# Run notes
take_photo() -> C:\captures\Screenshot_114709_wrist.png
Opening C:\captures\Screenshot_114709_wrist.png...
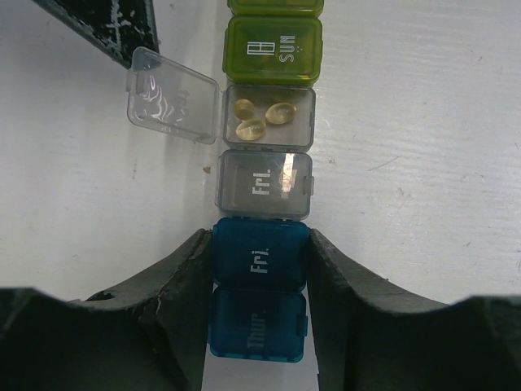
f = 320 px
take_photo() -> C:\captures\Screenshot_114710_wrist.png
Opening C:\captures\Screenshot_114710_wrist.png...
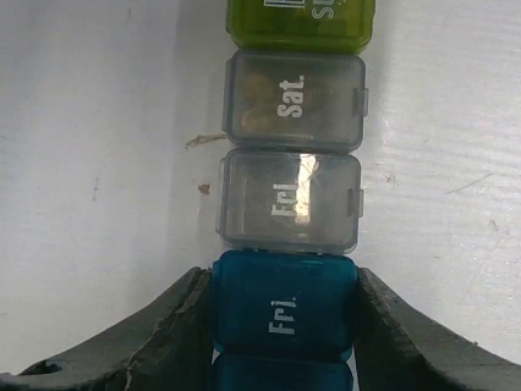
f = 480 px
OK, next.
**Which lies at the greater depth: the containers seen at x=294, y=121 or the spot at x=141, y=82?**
spot at x=141, y=82

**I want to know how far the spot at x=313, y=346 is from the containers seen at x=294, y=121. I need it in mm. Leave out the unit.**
62

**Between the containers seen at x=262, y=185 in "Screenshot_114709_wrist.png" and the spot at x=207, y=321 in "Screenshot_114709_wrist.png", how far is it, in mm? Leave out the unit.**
59

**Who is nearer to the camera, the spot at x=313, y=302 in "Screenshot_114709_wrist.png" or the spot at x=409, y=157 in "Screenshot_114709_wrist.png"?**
spot at x=313, y=302 in "Screenshot_114709_wrist.png"

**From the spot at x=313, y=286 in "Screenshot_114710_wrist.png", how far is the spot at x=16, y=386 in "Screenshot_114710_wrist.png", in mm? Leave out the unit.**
93

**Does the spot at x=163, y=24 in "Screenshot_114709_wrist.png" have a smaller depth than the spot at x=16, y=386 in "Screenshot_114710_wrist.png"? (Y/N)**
N

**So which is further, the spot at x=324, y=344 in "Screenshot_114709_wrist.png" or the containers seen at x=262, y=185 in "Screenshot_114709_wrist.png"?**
containers seen at x=262, y=185 in "Screenshot_114709_wrist.png"

